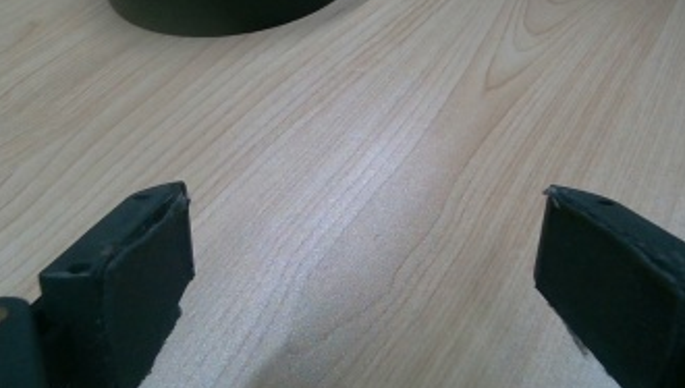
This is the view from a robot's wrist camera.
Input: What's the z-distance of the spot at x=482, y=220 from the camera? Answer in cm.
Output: Close to 14.7cm.
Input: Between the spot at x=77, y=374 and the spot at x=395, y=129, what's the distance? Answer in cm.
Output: Around 13.3cm.
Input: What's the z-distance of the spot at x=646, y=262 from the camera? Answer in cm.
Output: Its depth is about 6.8cm.
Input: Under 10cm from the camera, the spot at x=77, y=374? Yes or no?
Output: yes
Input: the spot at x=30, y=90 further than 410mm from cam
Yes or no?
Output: no
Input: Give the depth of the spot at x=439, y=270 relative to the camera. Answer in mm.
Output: Somewhere near 138mm.
